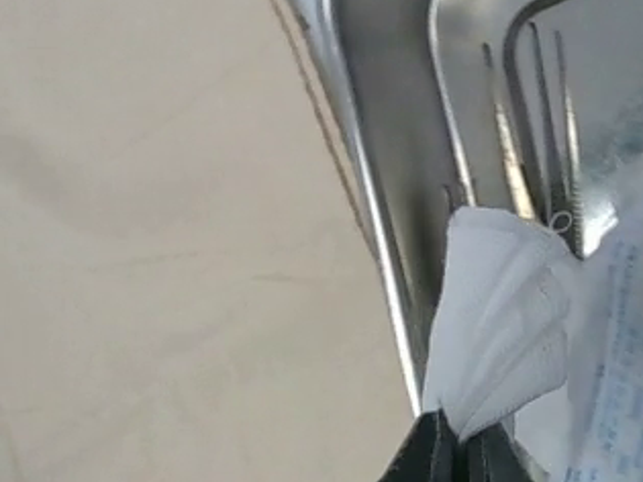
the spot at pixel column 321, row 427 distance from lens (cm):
31
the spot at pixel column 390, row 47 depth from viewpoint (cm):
25
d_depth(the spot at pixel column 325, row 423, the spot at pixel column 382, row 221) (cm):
7
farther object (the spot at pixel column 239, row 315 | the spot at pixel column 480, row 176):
spot at pixel column 239, row 315
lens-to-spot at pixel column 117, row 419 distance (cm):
41
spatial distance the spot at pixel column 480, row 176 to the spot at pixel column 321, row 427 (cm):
12
